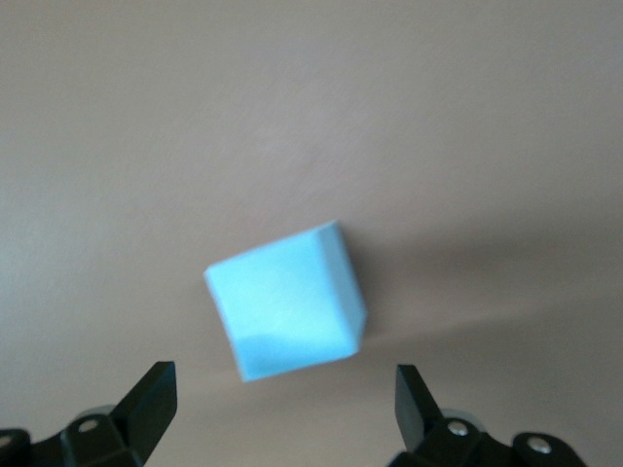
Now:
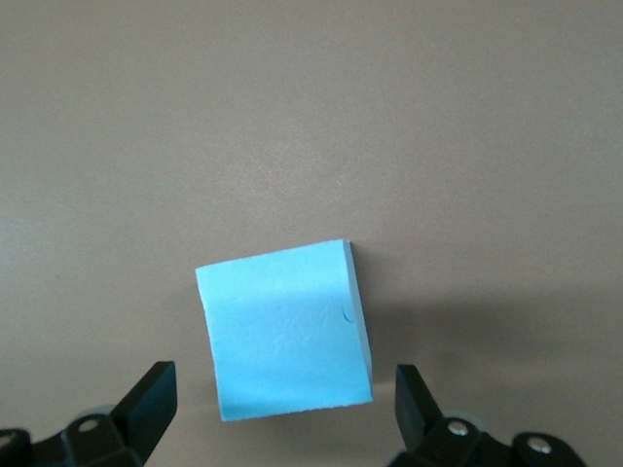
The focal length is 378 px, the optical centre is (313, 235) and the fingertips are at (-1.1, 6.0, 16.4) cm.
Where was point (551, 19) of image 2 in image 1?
out of view
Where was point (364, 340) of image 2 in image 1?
[354, 304]
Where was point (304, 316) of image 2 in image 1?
[297, 294]
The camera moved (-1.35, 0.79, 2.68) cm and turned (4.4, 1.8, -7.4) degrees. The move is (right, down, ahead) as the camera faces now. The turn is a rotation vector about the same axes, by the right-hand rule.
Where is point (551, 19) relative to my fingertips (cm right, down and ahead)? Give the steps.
Same point in image 1: out of view, so can't triangulate
Estimated depth ≈ 18.9 cm
Right of the camera = (x - centre x) × depth / focal length = (551 - 313) × 18.9 / 378 = 11.9 cm
Down from the camera = (y - centre y) × depth / focal length = (19 - 235) × 18.9 / 378 = -10.8 cm
From the fingertips = (right, down, depth) - fingertips = (11.9, -10.8, 18.9) - (-1.1, 6.0, 16.4) = (13.0, -16.8, 2.5) cm
Between the fingers? no
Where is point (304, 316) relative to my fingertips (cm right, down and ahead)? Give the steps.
Same point in image 1: (297, 294)
Lens distortion: small
Without the rotation = (297, 294) rotated by (-4.4, -1.8, 7.4) degrees = (275, 321)
Parallax in x = 275 - 304 = -29 px
Pixels from centre = 275 - 313 = -38 px
Depth = (focal length × move right - pixels from centre × move ahead) / parallax = (378 × (-1.35) - (-38) × 2.68) / (-29) = (-510.3 - (-101.84)) / (-29) = -408.46 / (-29) = 14.1 cm
Right of the camera = (x - centre x) × depth / focal length = (304 - 313) × 14.1 / 378 = -0.3 cm
Down from the camera = (y - centre y) × depth / focal length = (316 - 235) × 14.1 / 378 = 3.0 cm
From the fingertips = (right, down, depth) - fingertips = (-0.3, 3.0, 14.1) - (-1.1, 6.0, 16.4) = (0.8, -3.0, -2.3) cm
Between the fingers? no
